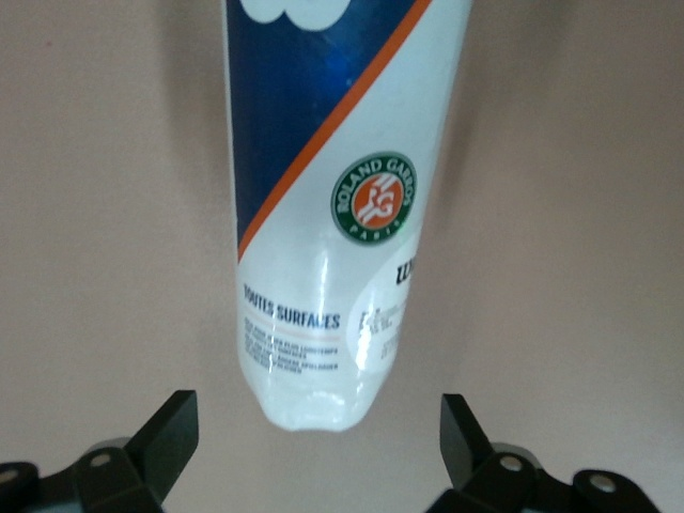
> What's the distance from my viewpoint to the tube at (340, 84) in cm?
10.5 cm
> what in-plane offset gets the end effector aligned with the tube at (340, 84) in the wrist cam view
I need it in cm.
right: 0.9 cm, up: 11.2 cm
